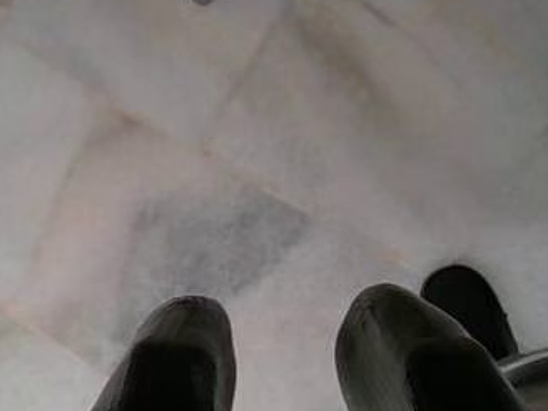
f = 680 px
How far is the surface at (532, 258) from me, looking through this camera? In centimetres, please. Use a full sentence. Relative to the camera, the surface at (532, 258) sits at a depth of 64.2cm.
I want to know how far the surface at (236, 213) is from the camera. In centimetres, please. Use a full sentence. In camera coordinates, the surface at (236, 213) has a depth of 69.4cm.
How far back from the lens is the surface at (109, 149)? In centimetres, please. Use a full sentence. The camera depth at the surface at (109, 149) is 72.8cm.
